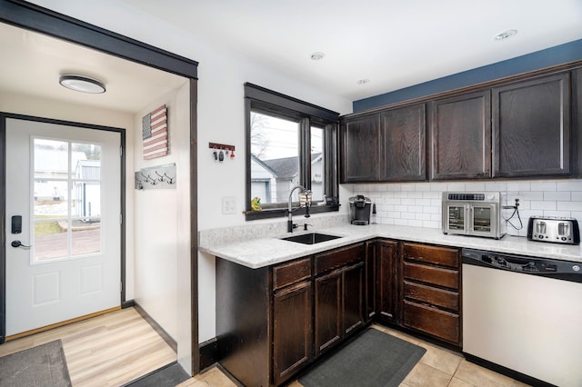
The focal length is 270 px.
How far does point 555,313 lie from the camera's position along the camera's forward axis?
1.88m

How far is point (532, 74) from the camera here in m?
2.23

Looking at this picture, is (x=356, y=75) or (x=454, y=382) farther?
(x=356, y=75)

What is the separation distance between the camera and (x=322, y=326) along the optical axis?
7.19 ft

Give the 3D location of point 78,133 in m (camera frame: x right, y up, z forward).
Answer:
(-2.34, 0.66, 3.00)

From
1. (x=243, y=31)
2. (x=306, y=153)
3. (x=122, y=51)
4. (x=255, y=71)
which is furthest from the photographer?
(x=306, y=153)

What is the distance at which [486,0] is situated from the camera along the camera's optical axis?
1.76 m

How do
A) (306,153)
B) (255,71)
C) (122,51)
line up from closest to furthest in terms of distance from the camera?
(122,51)
(255,71)
(306,153)

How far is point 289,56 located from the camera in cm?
248

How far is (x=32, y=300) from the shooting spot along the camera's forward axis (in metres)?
2.72

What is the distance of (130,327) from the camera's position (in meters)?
2.86

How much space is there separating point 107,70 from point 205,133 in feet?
2.68

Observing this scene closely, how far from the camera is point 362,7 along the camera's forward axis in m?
1.83

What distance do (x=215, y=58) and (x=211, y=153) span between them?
81 centimetres

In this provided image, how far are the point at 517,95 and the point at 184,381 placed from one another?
354cm

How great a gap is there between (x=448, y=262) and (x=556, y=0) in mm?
1972

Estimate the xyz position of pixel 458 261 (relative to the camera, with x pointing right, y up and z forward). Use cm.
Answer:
(142, -57, 231)

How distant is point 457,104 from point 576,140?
3.01 feet

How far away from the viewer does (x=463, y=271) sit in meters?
2.27

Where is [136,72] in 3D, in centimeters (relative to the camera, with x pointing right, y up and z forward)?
(-112, 88, 198)

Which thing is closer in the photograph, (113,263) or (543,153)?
(543,153)

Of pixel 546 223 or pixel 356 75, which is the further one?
pixel 356 75

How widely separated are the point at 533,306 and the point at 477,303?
1.12ft
